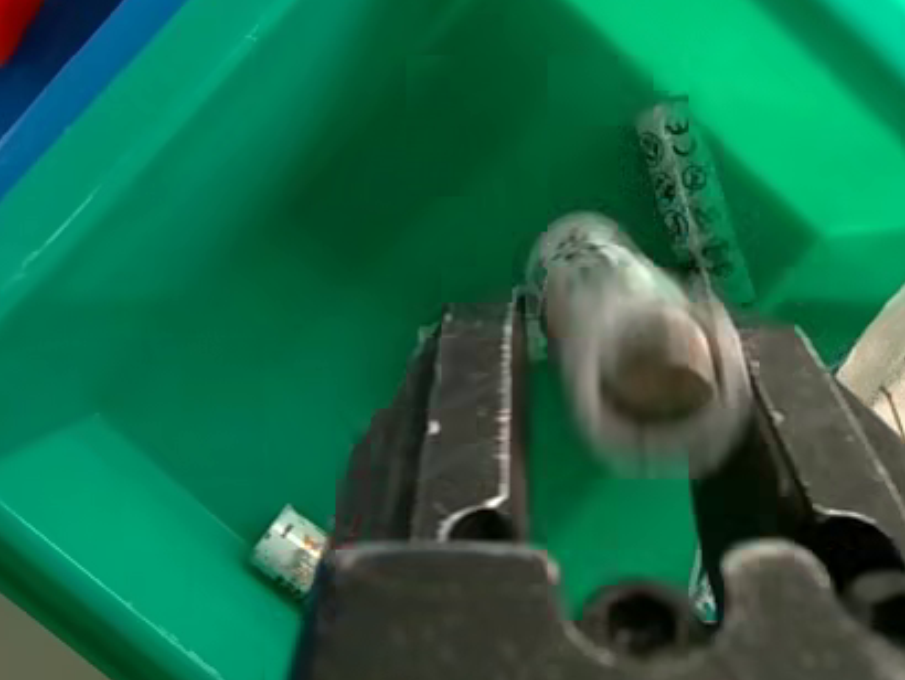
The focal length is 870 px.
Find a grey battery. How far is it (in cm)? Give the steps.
Location: (691, 204)
Edges: (659, 216), (723, 197)
Span in the image = sqrt((723 - 659)**2 + (216 - 197)**2) = 67 px
True span ~ 1.4 cm
Distance = focal length * true span / span in the image = 870 * 1.4 / 67 = 18.2 cm
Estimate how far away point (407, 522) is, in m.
0.062
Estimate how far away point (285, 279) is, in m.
0.179
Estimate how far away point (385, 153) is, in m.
0.181
